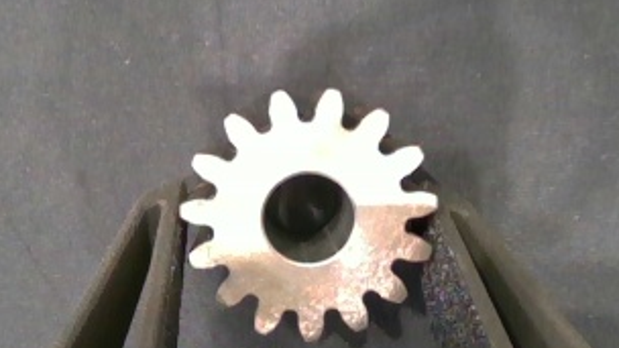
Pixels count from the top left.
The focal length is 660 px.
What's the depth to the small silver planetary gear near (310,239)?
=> The camera depth at the small silver planetary gear near (310,239) is 0.125 m.
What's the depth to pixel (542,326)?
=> The camera depth at pixel (542,326) is 0.091 m.
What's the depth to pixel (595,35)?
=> The camera depth at pixel (595,35) is 0.130 m.
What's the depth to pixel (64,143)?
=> The camera depth at pixel (64,143) is 0.131 m.
